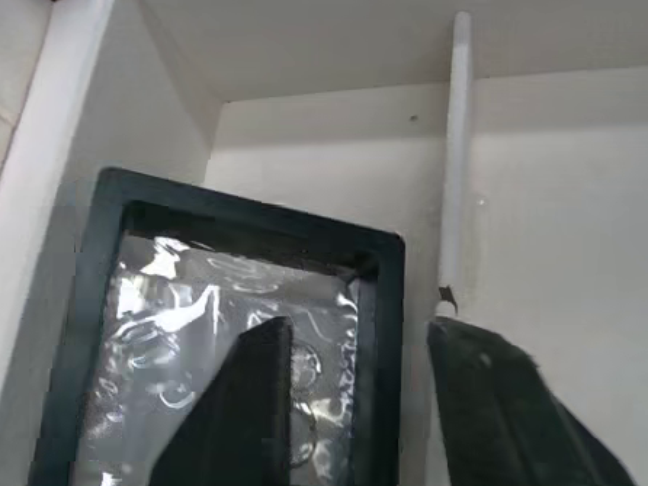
The surface at (640, 327) is further than the surface at (204, 422) by how much? Answer: 54 millimetres
Find the distance between the surface at (568, 118) and the camera. Answer: 147 millimetres
Guess how far the surface at (61, 76) is from the lens. Answer: 138 millimetres
Next: depth of the surface at (573, 169) minus depth of the surface at (221, 414). Answer: 71 millimetres
The surface at (400, 228) — depth? Answer: 150 millimetres
Taking depth into account, what's the distance between the surface at (573, 169) and the surface at (568, 118)? Answer: 14 millimetres
If I drew a straight line from the surface at (221, 414) to the surface at (400, 228), how long would it be? Answer: 89 millimetres
Kindly provide the distance between the surface at (204, 422) and the surface at (640, 327). Answer: 99 millimetres
